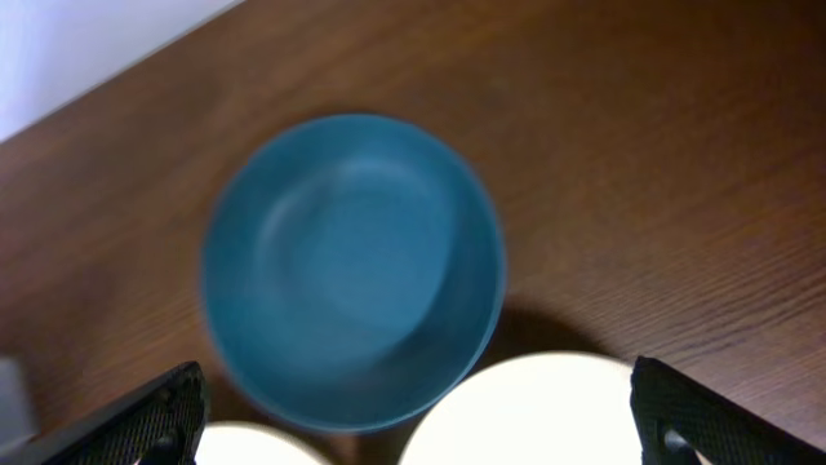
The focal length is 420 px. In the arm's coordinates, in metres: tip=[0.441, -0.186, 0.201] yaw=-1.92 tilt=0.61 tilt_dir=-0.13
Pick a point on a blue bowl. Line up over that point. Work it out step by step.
Blue bowl: pixel (354, 264)
Spot straight below the gripper: (451, 330)
Gap right in the image ≈ -0.073 m
Gap up in the image ≈ 0.047 m
Image right, in the arm's axes = (cos(yaw), sin(yaw)) = (cos(-1.92), sin(-1.92)) = (-0.342, -0.940)
Image up, in the arm's axes = (-sin(yaw), cos(yaw)) = (0.940, -0.342)
Move = gap right * image right + gap up * image up = -0.073 * (-0.342, -0.940) + 0.047 * (0.940, -0.342) = (0.069, 0.053) m
Goal = tip + move = (0.441, -0.186) + (0.069, 0.053) = (0.510, -0.133) m
Length of the move = sqrt(0.069^2 + 0.053^2) = 0.087 m
Lined up to begin with (within 0.02 m)? 0.087 >= 0.02, so no
